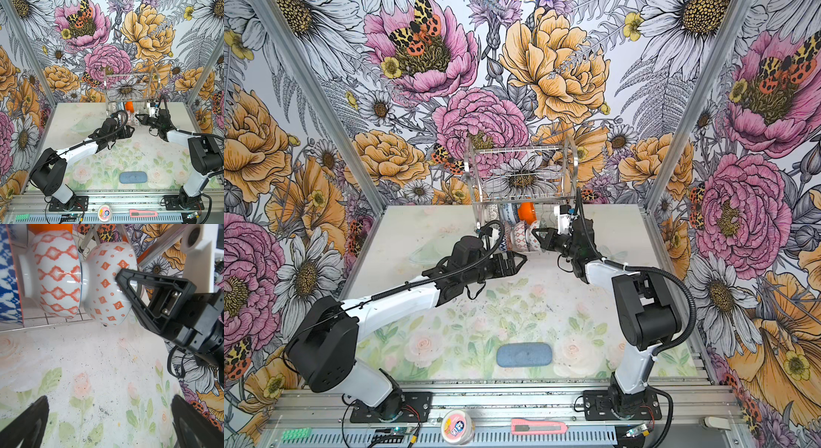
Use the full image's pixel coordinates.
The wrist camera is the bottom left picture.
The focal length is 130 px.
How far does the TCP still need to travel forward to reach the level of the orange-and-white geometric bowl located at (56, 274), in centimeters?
9.3 cm.
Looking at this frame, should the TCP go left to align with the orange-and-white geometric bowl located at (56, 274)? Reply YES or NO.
YES.
